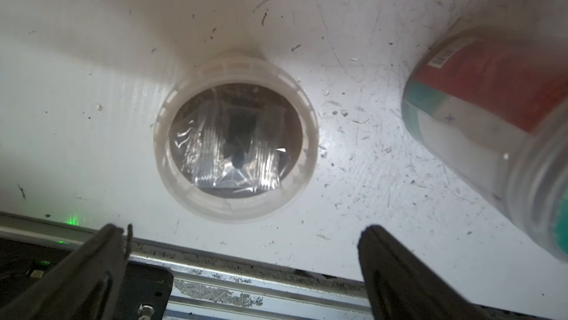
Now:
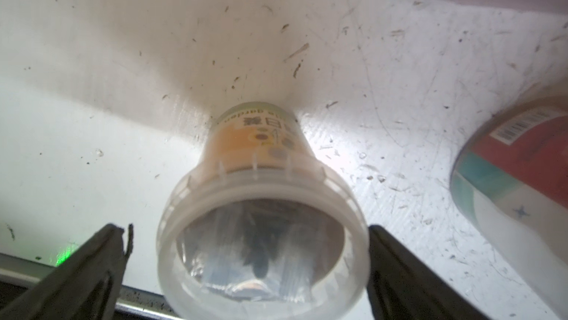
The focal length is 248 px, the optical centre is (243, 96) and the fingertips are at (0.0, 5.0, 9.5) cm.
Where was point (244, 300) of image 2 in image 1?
[228, 195]
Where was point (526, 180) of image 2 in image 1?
[452, 92]
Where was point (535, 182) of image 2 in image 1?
[458, 92]
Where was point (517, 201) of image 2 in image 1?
[447, 111]
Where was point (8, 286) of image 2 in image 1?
[21, 243]
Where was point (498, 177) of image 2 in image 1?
[433, 96]
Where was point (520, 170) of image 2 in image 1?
[447, 85]
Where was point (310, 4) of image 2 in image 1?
out of view
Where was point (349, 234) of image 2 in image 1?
[305, 126]
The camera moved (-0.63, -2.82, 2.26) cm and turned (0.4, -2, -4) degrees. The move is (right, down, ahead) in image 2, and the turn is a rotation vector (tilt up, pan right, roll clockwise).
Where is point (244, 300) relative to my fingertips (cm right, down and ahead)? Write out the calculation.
Same point in image 1: (228, 195)
Lens distortion: small
Without the rotation = (228, 195) rotated by (-0.4, 2, 4) degrees = (230, 196)
Disparity in y = 196 - 300 = -104 px
Pixels from centre = 196 - 96 = 100 px
Depth = (focal length · move down - pixels from centre · move ahead) / disparity = (248 · (-2.82) - 100 · 2.26) / (-104) = (-699.36 - 226) / (-104) = -925.36 / (-104) = 8.9 cm
Right of the camera ≈ 0.0 cm
Down from the camera ≈ 6.8 cm
From the fingertips = (right, down, depth) - fingertips = (0.0, 6.8, 8.9) - (0.0, 5.0, 9.5) = (0.0, 1.8, -0.6) cm
Between the fingers? maybe
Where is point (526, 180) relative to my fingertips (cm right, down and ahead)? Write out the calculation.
Same point in image 1: (452, 92)
Lens distortion: small
Without the rotation = (452, 92) rotated by (-0.4, 2, 4) degrees = (467, 109)
Disparity in y = 109 - 180 = -71 px
Pixels from centre = 109 - 96 = 13 px
Depth = (focal length · move down - pixels from centre · move ahead) / disparity = (248 · (-2.82) - 13 · 2.26) / (-71) = (-699.36 - 29.38) / (-71) = -728.74 / (-71) = 10.3 cm
Right of the camera ≈ 11.8 cm
Down from the camera ≈ 3.3 cm
From the fingertips = (right, down, depth) - fingertips = (11.8, 3.3, 10.3) - (0.0, 5.0, 9.5) = (11.8, -1.7, 0.8) cm
Between the fingers? no
